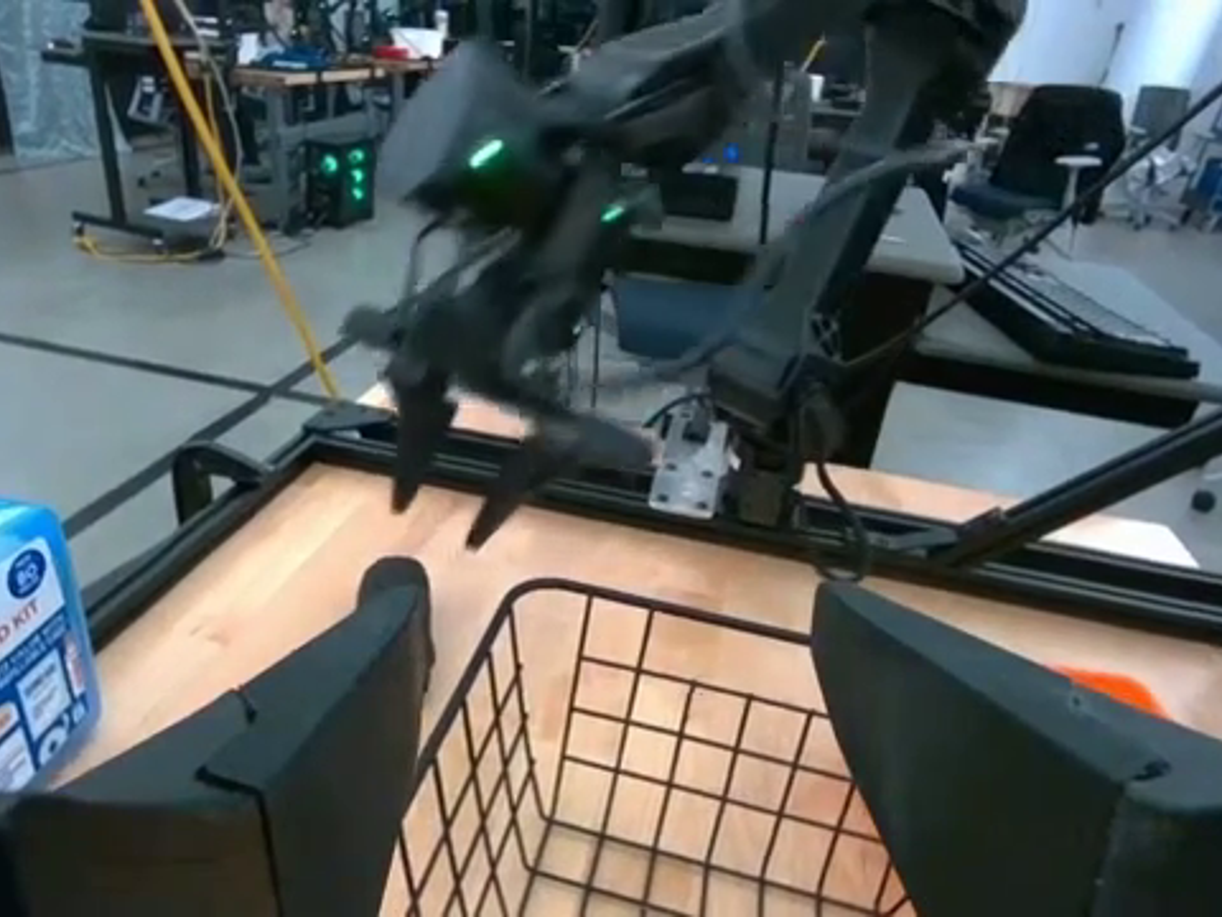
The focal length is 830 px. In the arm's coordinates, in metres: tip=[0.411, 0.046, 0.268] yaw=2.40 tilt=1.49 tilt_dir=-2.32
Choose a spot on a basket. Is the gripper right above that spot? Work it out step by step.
Basket: at (655, 762)
Going straight down, the gripper lands: below the picture
Gap right in the picture ~ 0.069 m
Gap up in the picture ~ 0.240 m
Picture right, in the arm's axes = (cos(yaw), sin(yaw)) = (cos(2.40), sin(2.40)) = (-0.737, 0.675)
Picture up, in the arm's axes = (-sin(yaw), cos(yaw)) = (-0.675, -0.737)
Move = gap right * picture right + gap up * picture up = 0.069 * (-0.737, 0.675) + 0.240 * (-0.675, -0.737) = (-0.213, -0.130) m
Goal = tip + move = (0.411, 0.046) + (-0.213, -0.130) = (0.198, -0.084) m
Length of the move = sqrt((-0.213)**2 + (-0.130)**2) = 0.250 m
Lined up (within 0.02 m)? 0.250 >= 0.02, so no
